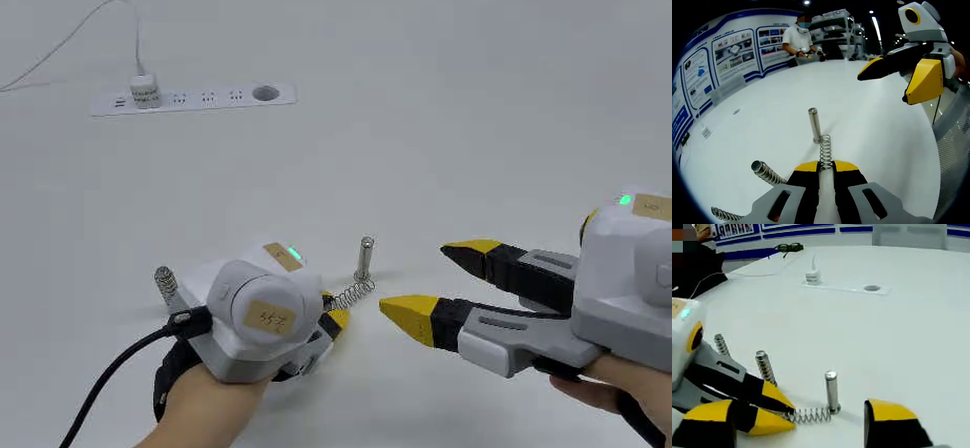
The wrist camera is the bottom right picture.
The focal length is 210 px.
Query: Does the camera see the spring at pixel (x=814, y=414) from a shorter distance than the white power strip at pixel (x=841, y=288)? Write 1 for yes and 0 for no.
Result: 1
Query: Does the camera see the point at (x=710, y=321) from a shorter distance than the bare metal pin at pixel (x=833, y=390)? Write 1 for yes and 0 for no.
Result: 0
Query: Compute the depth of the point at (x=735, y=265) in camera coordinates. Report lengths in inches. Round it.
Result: The point at (x=735, y=265) sits about 136in away.
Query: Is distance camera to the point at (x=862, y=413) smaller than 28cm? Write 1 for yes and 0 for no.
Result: 1
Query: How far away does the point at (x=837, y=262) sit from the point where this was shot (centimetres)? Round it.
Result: About 77cm.
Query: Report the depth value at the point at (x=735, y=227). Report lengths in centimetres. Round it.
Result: Maybe 292cm.
